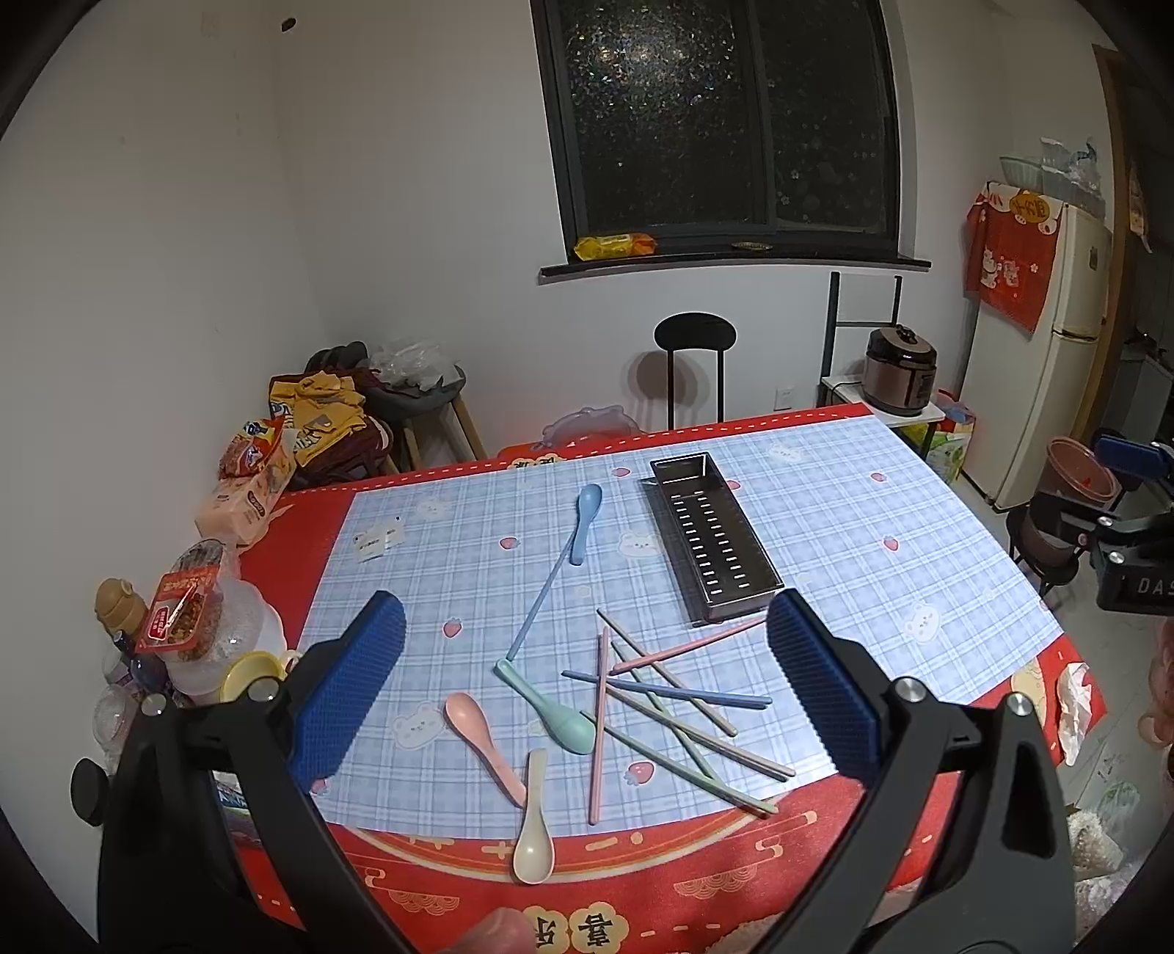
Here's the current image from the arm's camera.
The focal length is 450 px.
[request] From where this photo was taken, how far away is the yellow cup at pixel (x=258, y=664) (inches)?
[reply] 15.4in
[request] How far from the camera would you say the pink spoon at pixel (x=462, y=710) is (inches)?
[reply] 16.5in
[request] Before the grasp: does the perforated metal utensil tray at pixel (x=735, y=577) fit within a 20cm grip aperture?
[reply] Yes
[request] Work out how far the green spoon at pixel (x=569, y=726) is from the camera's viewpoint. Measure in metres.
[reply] 0.398m
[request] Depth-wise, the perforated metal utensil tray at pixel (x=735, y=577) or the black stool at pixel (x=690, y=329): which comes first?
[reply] The perforated metal utensil tray
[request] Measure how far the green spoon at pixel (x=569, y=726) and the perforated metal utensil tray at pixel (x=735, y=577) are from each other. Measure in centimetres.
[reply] 28.0cm
